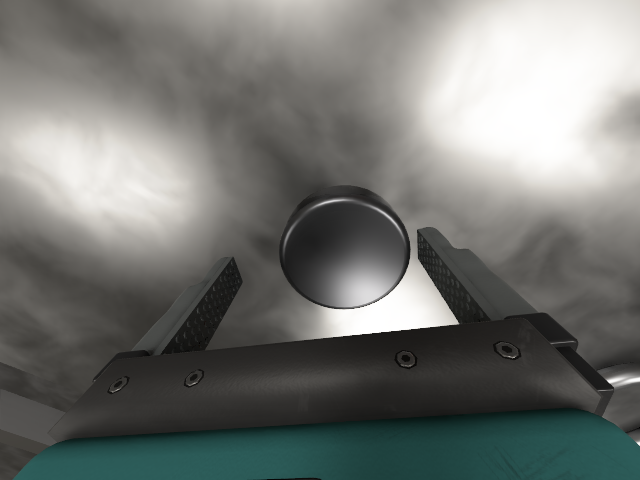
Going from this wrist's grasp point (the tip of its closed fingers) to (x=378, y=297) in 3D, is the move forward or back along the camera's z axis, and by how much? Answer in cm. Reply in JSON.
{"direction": "back", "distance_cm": 2.6}

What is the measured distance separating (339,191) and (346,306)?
0.060m

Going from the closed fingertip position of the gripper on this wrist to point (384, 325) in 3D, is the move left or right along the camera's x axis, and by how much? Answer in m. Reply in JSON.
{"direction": "right", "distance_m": 0.050}

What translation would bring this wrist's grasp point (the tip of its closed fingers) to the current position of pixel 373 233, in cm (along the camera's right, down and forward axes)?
(2.2, -1.3, -4.1)

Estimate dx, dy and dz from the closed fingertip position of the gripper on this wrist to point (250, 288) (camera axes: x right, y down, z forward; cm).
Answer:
(-5.6, 2.7, 3.8)

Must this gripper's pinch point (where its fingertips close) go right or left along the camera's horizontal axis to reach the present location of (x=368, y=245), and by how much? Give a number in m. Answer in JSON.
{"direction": "right", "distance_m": 0.020}

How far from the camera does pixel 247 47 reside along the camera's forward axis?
0.125 metres

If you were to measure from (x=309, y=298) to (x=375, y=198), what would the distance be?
0.061 metres

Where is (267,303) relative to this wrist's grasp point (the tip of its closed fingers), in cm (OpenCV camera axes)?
(-4.4, 4.0, 4.3)

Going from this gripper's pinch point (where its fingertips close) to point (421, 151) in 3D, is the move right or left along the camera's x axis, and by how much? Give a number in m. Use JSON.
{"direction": "right", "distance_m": 0.056}

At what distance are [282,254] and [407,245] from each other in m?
0.059

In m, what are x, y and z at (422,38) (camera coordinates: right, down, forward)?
(0.050, -0.098, 0.120)

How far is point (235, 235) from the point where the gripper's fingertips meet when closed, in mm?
65

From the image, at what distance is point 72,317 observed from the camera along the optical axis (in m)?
0.212

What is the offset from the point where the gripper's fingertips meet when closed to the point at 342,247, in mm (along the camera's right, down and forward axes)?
(8, -7, -37)

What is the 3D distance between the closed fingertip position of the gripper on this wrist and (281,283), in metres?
0.052

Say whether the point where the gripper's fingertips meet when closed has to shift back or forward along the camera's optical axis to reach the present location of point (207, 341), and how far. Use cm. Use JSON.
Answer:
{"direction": "back", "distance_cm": 3.7}

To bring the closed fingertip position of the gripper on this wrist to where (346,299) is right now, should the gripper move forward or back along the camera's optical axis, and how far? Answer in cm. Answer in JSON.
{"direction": "back", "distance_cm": 2.4}

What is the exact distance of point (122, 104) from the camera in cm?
13.9

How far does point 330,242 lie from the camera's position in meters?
0.114
